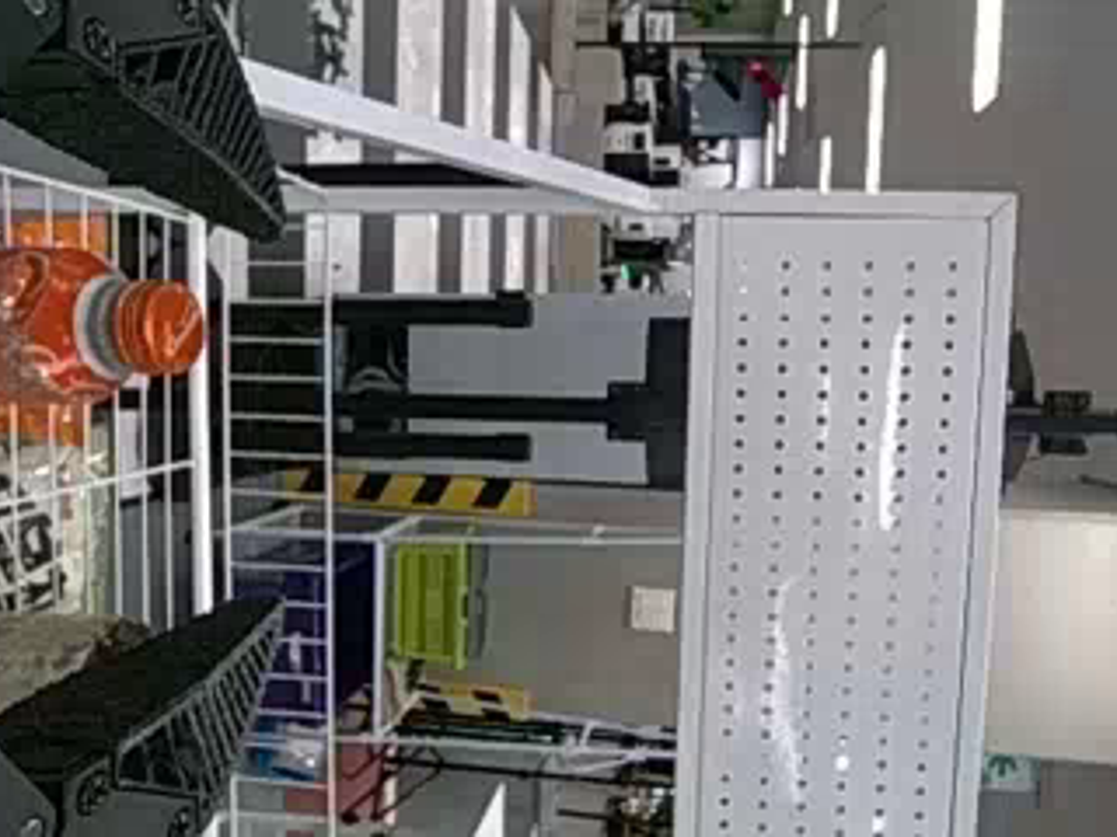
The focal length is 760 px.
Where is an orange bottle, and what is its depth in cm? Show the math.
Position in the image: (50, 326)
Edge pixels: (76, 249), (76, 402)
Apparent span = 402 - 249 = 153 px
Physical span ≈ 6.0 cm
Depth = focal length × physical span / apparent span = 760 × 6.0 / 153 = 29.8 cm
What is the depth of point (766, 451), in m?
0.471
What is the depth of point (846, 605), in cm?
47.7
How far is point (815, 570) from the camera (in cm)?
47.9
